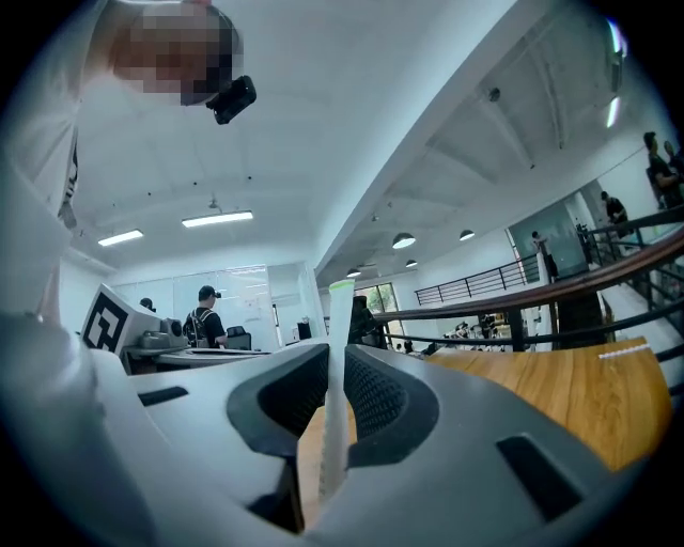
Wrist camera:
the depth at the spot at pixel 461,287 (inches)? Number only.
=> 241.9
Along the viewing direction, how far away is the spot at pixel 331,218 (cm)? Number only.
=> 248.8
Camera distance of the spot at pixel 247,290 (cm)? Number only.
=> 322.0
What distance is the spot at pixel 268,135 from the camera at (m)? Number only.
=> 1.948
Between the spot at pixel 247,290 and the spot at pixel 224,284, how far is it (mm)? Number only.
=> 527
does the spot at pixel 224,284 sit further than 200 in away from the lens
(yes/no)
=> no
